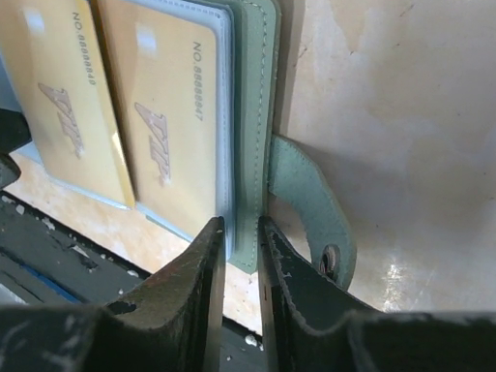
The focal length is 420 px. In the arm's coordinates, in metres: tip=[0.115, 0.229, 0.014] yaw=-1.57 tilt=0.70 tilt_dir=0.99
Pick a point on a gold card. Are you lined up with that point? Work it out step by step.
Gold card: pixel (41, 20)
Spot straight below the gripper: (242, 224)
Gap right in the image ≈ -0.075 m
Gap up in the image ≈ 0.064 m
Image right, in the arm's axes = (cos(yaw), sin(yaw)) = (cos(-1.57), sin(-1.57)) = (0.001, -1.000)
Image up, in the arm's axes = (-sin(yaw), cos(yaw)) = (1.000, 0.001)
Move = gap right × image right + gap up × image up = -0.075 × (0.001, -1.000) + 0.064 × (1.000, 0.001) = (0.064, 0.075) m
New position = tip + move = (0.115, 0.229) + (0.064, 0.075) = (0.179, 0.304) m
Distance to move = √(0.064² + 0.075²) = 0.099 m
Lined up (within 0.02 m)? 0.099 ≥ 0.02, so no
